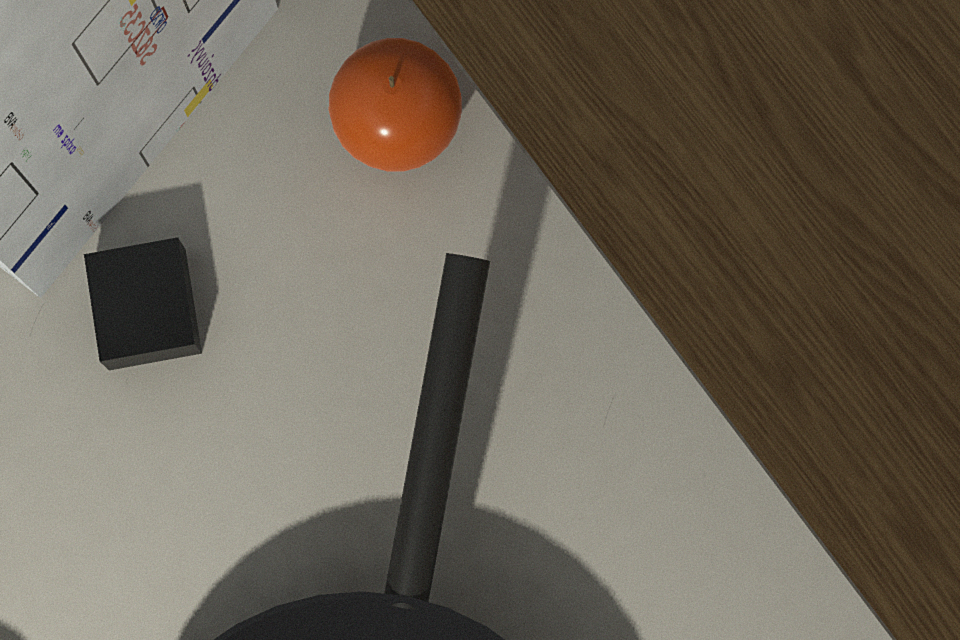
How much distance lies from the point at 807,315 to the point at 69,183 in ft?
3.321

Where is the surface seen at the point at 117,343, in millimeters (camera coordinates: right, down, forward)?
(-183, 12, 965)

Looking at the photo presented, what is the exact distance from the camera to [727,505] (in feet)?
3.188

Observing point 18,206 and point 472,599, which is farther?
point 472,599

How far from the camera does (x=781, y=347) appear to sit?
1.795 meters

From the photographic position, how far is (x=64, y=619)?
96.2 centimetres

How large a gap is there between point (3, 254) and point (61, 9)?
0.162 m

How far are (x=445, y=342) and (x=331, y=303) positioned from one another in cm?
9.7

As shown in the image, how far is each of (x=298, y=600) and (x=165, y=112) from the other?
259 millimetres

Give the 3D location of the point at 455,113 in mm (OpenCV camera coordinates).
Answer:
(-12, -105, 971)

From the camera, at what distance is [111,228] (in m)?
1.003

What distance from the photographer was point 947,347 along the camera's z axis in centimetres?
179.4

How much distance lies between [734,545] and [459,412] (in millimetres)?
161

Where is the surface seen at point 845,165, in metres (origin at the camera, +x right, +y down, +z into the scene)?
(0.350, -0.148, 1.831)

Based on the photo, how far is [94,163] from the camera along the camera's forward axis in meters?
0.939

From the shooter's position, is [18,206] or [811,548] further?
[811,548]

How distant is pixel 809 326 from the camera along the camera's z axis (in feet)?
5.901

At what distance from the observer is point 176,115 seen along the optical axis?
99.6 cm

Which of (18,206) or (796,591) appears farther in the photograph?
(796,591)

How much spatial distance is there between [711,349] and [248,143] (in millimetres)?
861

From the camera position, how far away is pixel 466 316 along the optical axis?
0.922 m
